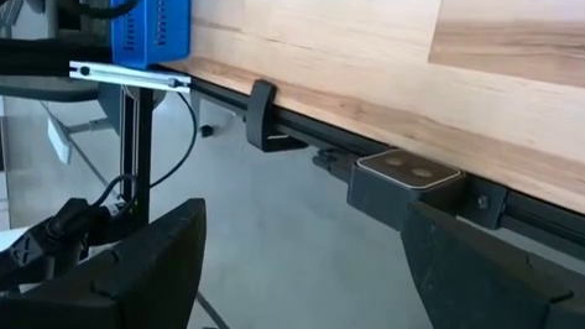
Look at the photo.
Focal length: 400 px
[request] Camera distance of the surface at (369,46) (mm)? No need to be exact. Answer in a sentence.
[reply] The image puts the surface at (369,46) at a depth of 265 millimeters.
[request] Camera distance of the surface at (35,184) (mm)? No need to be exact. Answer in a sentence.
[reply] The image puts the surface at (35,184) at a depth of 5050 millimeters.
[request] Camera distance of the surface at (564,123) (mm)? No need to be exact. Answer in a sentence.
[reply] The image puts the surface at (564,123) at a depth of 189 millimeters.
